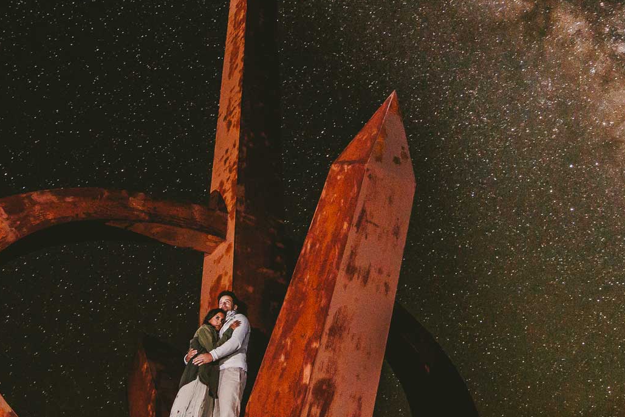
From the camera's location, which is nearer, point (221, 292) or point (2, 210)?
point (2, 210)

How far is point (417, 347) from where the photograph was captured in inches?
230

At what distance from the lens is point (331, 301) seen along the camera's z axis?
348 cm

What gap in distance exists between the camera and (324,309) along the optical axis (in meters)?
3.48

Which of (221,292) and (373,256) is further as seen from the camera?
(221,292)

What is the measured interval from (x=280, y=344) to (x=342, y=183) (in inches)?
39.6

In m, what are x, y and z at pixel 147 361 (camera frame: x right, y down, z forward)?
(-1.33, 1.26, 5.64)

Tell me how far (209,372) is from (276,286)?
4.29ft

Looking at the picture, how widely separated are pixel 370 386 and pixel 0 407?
186 centimetres

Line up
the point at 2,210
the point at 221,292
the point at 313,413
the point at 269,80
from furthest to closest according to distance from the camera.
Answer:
the point at 269,80, the point at 221,292, the point at 2,210, the point at 313,413

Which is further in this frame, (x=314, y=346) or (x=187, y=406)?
(x=187, y=406)

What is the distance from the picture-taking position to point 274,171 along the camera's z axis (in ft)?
21.5

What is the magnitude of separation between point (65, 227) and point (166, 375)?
1532 mm

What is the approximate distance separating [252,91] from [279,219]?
1.51 metres

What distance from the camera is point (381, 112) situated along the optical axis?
407cm

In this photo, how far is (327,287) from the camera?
354 centimetres

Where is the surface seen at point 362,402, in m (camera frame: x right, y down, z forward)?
(0.29, 1.06, 3.53)

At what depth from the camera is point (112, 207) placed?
5.19 metres

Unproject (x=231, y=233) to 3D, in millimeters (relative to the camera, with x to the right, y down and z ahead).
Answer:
(-704, 217, 5954)

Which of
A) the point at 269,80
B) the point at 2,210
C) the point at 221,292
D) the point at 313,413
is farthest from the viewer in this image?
the point at 269,80

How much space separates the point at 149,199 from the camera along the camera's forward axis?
5.51 meters

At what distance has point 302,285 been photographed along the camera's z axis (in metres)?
3.78

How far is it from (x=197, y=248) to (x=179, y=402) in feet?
5.58
